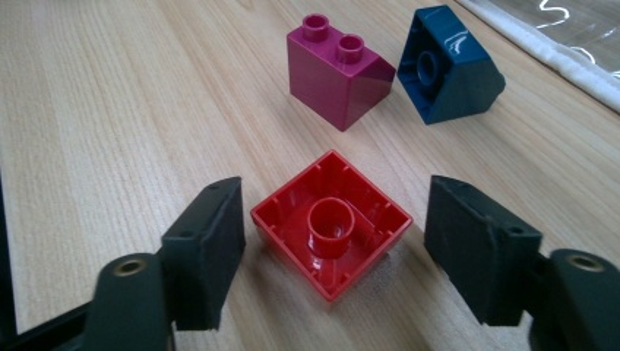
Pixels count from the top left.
Question: Does a 50 mm opening suffice to grasp the dark blue brick seen at (446, 66) across its width?
Answer: Yes.

Question: Measure the red brick seen at (332, 225) to the magenta brick seen at (332, 72), straight line. No need to be exact.
Answer: The actual distance between the red brick seen at (332, 225) and the magenta brick seen at (332, 72) is close to 52 mm.

Question: How much distance separates the camera from the magenta brick seen at (332, 72)? No need to be exact.
Answer: Relative to the camera, the magenta brick seen at (332, 72) sits at a depth of 109 mm.

